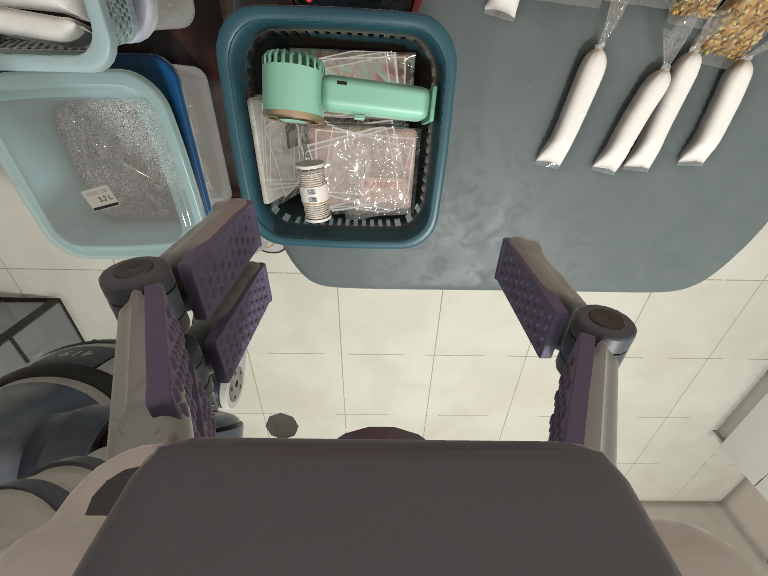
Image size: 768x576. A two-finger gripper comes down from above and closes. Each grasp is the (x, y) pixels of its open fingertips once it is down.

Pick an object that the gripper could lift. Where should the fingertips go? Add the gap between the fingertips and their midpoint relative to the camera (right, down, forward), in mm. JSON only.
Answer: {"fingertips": [[550, 109], [588, 115]], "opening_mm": 47, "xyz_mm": [224, -212, 425]}

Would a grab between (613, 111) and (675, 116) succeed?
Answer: Yes

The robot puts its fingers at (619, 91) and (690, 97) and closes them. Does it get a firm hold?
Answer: Yes

